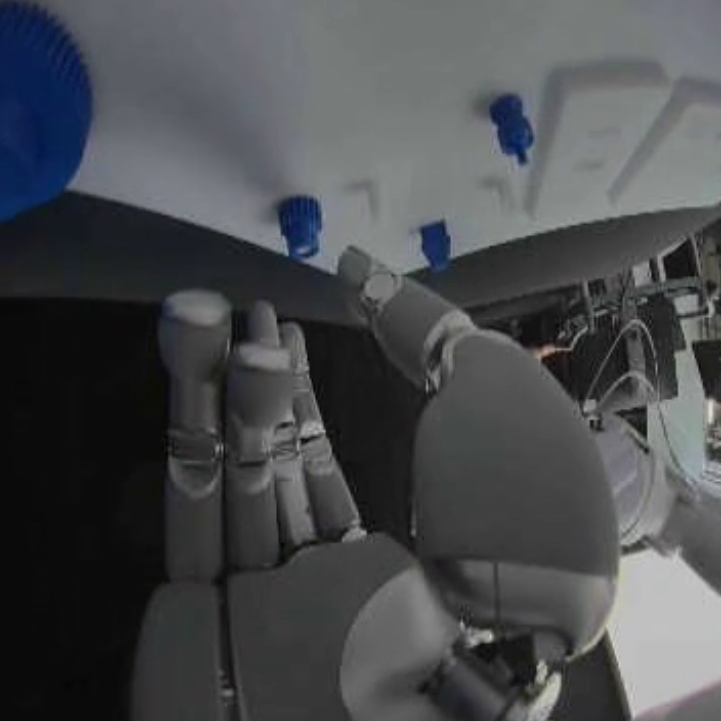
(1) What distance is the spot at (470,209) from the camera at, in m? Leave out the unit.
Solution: 0.164
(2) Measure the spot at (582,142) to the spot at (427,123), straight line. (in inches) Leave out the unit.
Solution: 3.0
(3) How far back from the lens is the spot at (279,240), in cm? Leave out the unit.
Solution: 16.0
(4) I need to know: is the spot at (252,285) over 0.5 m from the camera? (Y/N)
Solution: N
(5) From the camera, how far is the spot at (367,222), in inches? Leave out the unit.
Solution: 6.4
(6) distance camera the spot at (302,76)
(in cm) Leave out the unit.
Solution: 6.6
